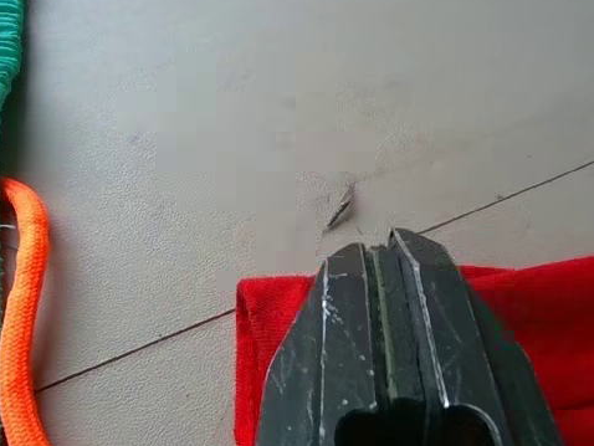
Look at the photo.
What depth would a depth sensor at the camera report for the spot at pixel (x=589, y=236)? Give it in centimetres. Roughly is fine. Write numbers in words. Twelve centimetres.
What depth would a depth sensor at the camera report for the spot at pixel (x=182, y=203)? Give it in centimetres. Roughly is fine. Write numbers in words. Thirteen centimetres.
What depth would a depth sensor at the camera report for the spot at pixel (x=168, y=203)? Give it in centimetres. Roughly is fine. Write numbers in words. Thirteen centimetres.
What depth would a depth sensor at the camera report for the spot at pixel (x=185, y=370)? Give it in centimetres. Roughly is fine. Write numbers in words. Eleven centimetres.
What depth would a depth sensor at the camera report for the spot at pixel (x=404, y=8)? Give it in centimetres. Roughly is fine. Write numbers in words. Seventeen centimetres.
What depth would a depth sensor at the camera report for the spot at pixel (x=204, y=286)? Give it in centimetres. Roughly is fine. Write numbers in words. Eleven centimetres.
distance camera the spot at pixel (x=242, y=247)
Give it in centimetres. Roughly is fine. Write numbers in words. Twelve centimetres.
